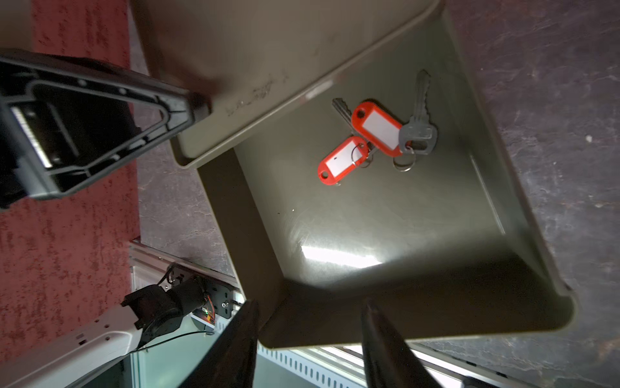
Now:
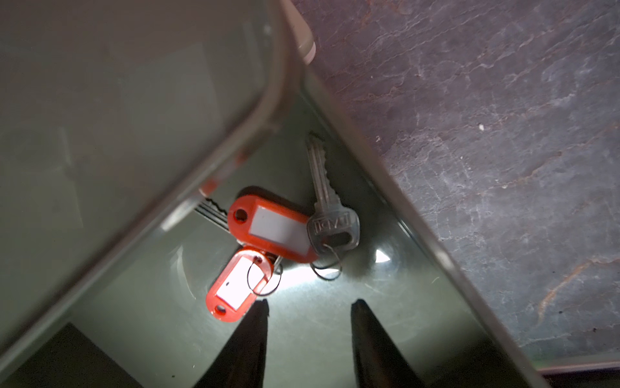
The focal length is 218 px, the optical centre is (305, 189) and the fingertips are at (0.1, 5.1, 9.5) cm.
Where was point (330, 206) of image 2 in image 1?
[420, 121]
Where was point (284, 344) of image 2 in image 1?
[355, 213]
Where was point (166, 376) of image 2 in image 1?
[274, 211]
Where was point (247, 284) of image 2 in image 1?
[348, 160]
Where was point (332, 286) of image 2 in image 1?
[402, 181]
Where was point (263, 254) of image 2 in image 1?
[365, 143]
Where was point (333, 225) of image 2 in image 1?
[418, 134]
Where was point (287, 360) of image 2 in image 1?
[352, 225]
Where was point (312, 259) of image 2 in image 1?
[396, 154]
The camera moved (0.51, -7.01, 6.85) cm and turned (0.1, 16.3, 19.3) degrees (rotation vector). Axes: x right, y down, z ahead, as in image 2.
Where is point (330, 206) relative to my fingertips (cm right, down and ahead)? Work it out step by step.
Same point in image 1: (420, 121)
Lens distortion: small
Without the rotation = (420, 121) rotated by (-0.1, -16.3, -19.3) degrees = (325, 106)
Disparity in y = 106 - 206 = -100 px
Pixels from centre = 106 - 189 = -83 px
Depth = (focal length · move down - pixels from centre · move ahead) / disparity = (218 · (-7.01) - (-83) · 6.85) / (-100) = (-1528.18 - (-568.55)) / (-100) = -959.63 / (-100) = 9.6 cm
Right of the camera = (x - centre x) · depth / focal length = (330 - 305) · 9.6 / 218 = 1.1 cm
Down from the camera = (y - centre y) · depth / focal length = (206 - 189) · 9.6 / 218 = 0.7 cm
From the fingertips = (right, down, depth) - fingertips = (1.1, 0.7, 9.6) - (0.1, 5.1, 9.5) = (1.0, -4.4, 0.1) cm
Between the fingers? no
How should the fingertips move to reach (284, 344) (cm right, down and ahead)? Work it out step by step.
Same point in image 1: (355, 213)
Lens distortion: small
Without the rotation = (355, 213) rotated by (-0.1, -16.3, -19.3) degrees = (298, 206)
Disparity in y = 206 - 344 = -138 px
Pixels from centre = 206 - 189 = 17 px
Depth = (focal length · move down - pixels from centre · move ahead) / disparity = (218 · (-7.01) - 17 · 6.85) / (-138) = (-1528.18 - 116.45) / (-138) = -1644.63 / (-138) = 11.9 cm
Right of the camera ≈ -1.2 cm
Down from the camera ≈ 7.9 cm
From the fingertips = (right, down, depth) - fingertips = (-1.2, 7.9, 11.9) - (0.1, 5.1, 9.5) = (-1.3, 2.8, 2.4) cm
Between the fingers? no
